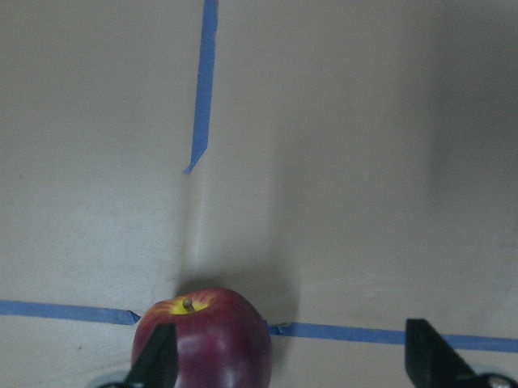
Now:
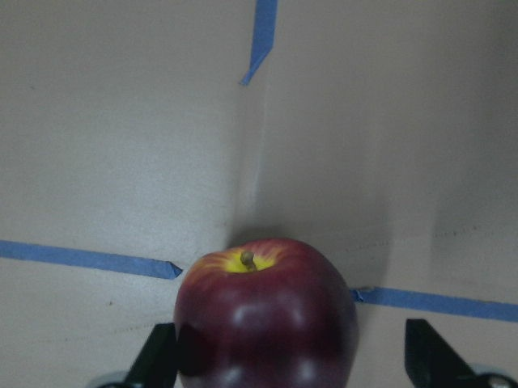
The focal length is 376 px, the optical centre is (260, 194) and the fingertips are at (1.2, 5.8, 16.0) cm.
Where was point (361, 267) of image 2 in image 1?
[280, 307]
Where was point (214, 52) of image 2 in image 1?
[164, 150]
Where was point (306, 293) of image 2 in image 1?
[227, 327]
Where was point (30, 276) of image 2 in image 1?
[10, 328]
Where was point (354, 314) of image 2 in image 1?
[269, 343]
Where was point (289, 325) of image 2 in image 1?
[215, 352]
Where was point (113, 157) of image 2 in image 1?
[85, 228]
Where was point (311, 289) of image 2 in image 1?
[231, 324]
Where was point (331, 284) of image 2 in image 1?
[246, 320]
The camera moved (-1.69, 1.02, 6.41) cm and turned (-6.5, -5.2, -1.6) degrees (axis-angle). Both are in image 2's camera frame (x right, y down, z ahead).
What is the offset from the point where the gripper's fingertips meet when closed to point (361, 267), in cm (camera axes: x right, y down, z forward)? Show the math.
In image 1: (280, 307)
Lens distortion: small
Corrected for the turn = (280, 307) rotated by (6.5, 5.2, 1.6) degrees = (311, 264)
Shift in x = 311 − 361 = -50 px
Pixels from centre = 311 − 260 = 51 px
Depth = (focal length × move right − pixels from centre × move ahead) / shift = (376 × (-1.69) − 51 × 6.41) / (-50) = (-635.44 − 326.91) / (-50) = -962.35 / (-50) = 19.2 cm
Right of the camera = (x − centre x) × depth / focal length = (361 − 260) × 19.2 / 376 = 5.2 cm
Down from the camera = (y − centre y) × depth / focal length = (267 − 194) × 19.2 / 376 = 3.7 cm
Offset = (right, down, depth) − fingertips = (5.2, 3.7, 19.2) − (1.2, 5.8, 16.0) = (4.0, -2.1, 3.2) cm
Between the fingers? no
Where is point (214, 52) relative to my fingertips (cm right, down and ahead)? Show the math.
In image 1: (164, 150)
Lens distortion: small
Corrected for the turn = (164, 150) rotated by (6.5, 5.2, 1.6) degrees = (200, 105)
Shift in y = 105 − 52 = 53 px
Pixels from centre = 105 − 194 = -89 px
Depth = (focal length × move down − pixels from centre × move ahead) / shift = (376 × 1.02 − (-89) × 6.41) / 53 = (383.52 − (-570.49)) / 53 = 954.01 / 53 = 18.0 cm
Right of the camera = (x − centre x) × depth / focal length = (214 − 260) × 18.0 / 376 = -2.2 cm
Down from the camera = (y − centre y) × depth / focal length = (52 − 194) × 18.0 / 376 = -6.8 cm
Offset = (right, down, depth) − fingertips = (-2.2, -6.8, 18.0) − (1.2, 5.8, 16.0) = (-3.4, -12.6, 2.0) cm
Between the fingers? no
